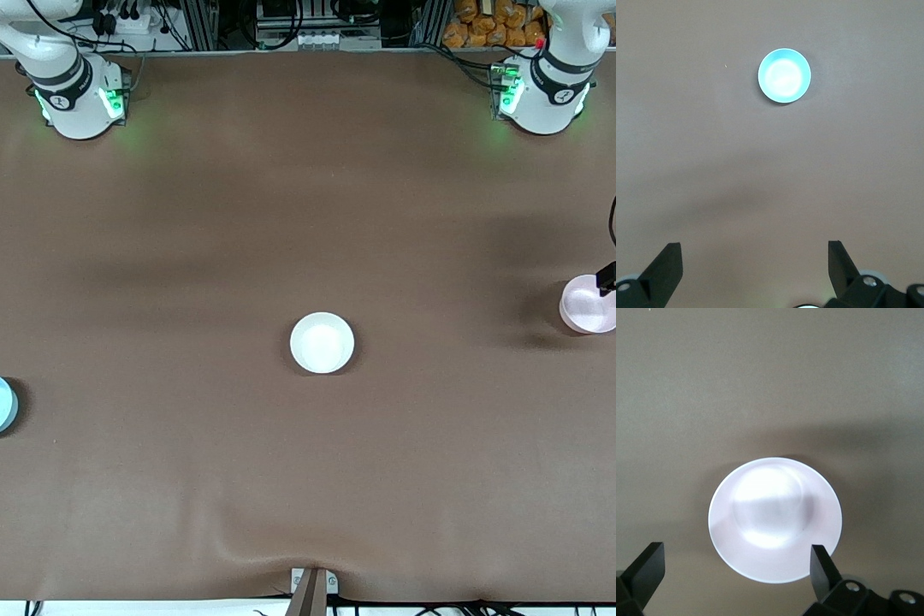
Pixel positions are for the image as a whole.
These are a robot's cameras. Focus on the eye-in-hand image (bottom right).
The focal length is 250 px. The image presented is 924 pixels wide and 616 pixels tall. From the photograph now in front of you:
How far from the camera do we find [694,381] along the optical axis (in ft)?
0.798

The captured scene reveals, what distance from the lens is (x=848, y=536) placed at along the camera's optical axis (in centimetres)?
27.3

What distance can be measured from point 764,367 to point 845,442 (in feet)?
0.361

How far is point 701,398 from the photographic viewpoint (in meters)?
0.246

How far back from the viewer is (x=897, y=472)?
10.36 inches

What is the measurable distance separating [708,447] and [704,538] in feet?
0.333

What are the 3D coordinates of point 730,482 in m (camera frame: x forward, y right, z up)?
(0.237, -0.038, -0.020)

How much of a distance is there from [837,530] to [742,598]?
146mm

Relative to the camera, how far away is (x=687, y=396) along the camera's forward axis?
0.804 feet

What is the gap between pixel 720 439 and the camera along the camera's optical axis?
25.3 cm

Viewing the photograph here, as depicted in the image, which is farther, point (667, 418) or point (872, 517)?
point (872, 517)

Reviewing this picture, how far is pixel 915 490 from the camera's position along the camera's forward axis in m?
0.266

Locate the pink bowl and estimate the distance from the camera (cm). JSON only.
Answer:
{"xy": [775, 519], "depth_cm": 26.6}

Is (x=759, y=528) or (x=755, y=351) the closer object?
(x=755, y=351)

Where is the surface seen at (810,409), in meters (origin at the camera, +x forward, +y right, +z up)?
(0.251, 0.040, 0.053)

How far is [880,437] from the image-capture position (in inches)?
10.12

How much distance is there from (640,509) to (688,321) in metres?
0.200
